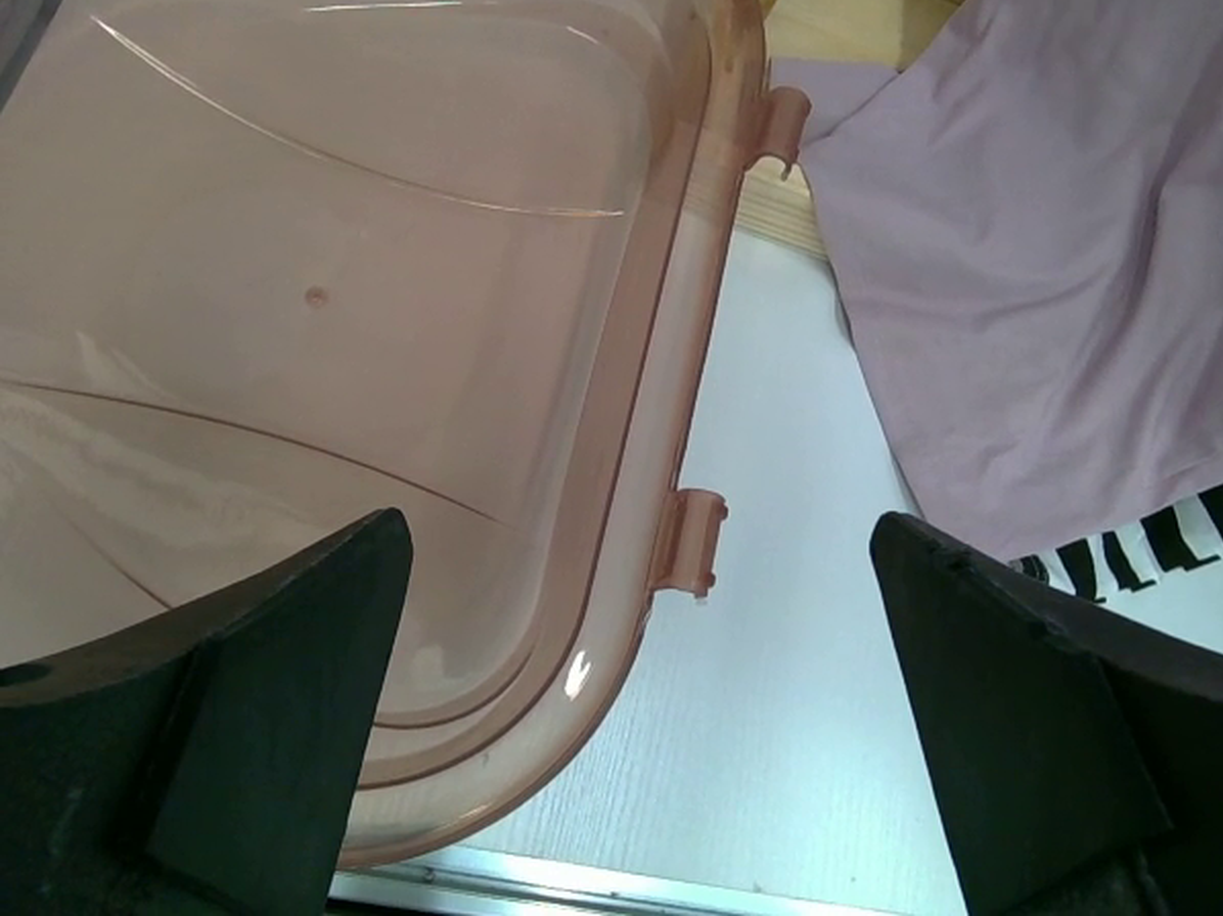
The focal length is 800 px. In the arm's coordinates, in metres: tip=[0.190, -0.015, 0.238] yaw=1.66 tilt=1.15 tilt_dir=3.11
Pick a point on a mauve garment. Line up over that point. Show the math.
Mauve garment: pixel (1066, 205)
Where the gripper would land: (510, 601)
Error right in the image ≈ 0.282 m
Error up in the image ≈ 0.218 m
Image right, in the arm's axes = (cos(yaw), sin(yaw)) = (cos(1.66), sin(1.66)) = (-0.089, 0.996)
Image up, in the arm's axes = (-sin(yaw), cos(yaw)) = (-0.996, -0.089)
Move = error right × image right + error up × image up = 0.282 × (-0.089, 0.996) + 0.218 × (-0.996, -0.089) = (-0.242, 0.261) m
Target = tip + move = (0.190, -0.015) + (-0.242, 0.261) = (-0.052, 0.246) m
Length of the move = √((-0.242)² + 0.261²) = 0.356 m
Lined up already (within 0.02 m)? 0.356 ≥ 0.02, so no
